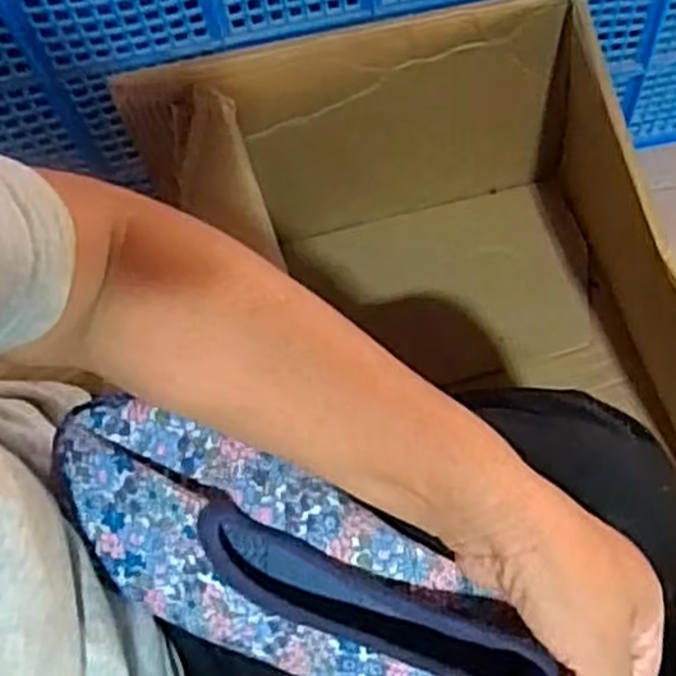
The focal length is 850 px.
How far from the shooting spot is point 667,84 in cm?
93.5

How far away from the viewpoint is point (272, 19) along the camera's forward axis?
0.76m

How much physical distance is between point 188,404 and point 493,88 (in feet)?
1.88

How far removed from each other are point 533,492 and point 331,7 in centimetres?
54.7

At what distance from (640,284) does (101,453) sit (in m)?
0.75

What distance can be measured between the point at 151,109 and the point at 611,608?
0.61 m

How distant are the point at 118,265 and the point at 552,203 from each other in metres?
0.71

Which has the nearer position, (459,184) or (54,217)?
(54,217)

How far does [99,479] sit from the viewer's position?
1.349 feet

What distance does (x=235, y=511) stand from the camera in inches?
16.06

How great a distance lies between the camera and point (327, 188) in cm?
95.7

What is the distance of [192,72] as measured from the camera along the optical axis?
758mm

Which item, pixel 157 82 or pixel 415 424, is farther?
pixel 157 82

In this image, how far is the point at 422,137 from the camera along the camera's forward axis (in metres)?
0.90

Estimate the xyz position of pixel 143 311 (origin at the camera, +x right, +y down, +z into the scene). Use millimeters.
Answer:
(-82, -12, 376)

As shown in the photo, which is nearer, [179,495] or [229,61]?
[179,495]

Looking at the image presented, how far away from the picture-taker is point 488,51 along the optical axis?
0.79 metres

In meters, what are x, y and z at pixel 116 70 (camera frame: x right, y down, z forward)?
(-0.196, -0.241, 0.771)

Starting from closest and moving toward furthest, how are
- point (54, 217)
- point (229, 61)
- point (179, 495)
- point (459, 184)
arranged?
point (54, 217) < point (179, 495) < point (229, 61) < point (459, 184)

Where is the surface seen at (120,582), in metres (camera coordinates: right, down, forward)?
(-0.100, 0.114, 0.419)

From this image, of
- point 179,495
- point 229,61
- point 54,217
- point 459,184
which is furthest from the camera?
point 459,184

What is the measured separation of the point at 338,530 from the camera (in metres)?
0.41

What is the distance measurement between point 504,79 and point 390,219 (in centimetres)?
23.2
